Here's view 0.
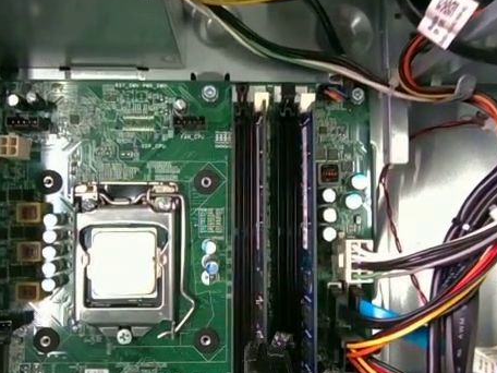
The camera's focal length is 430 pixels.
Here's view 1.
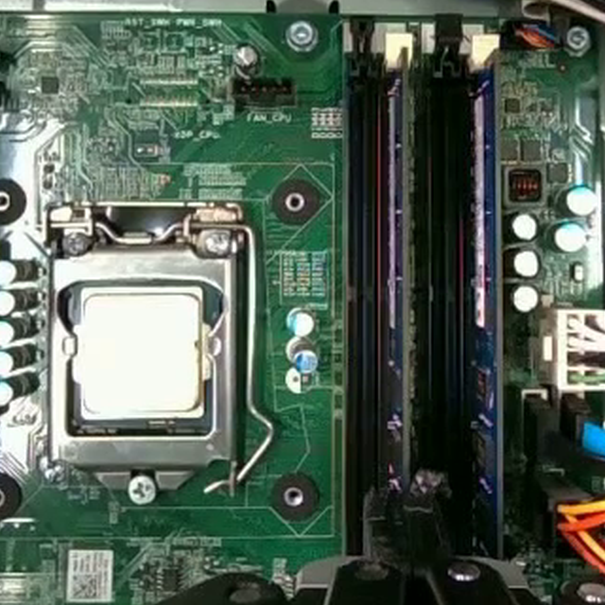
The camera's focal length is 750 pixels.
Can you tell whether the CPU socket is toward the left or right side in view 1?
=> left
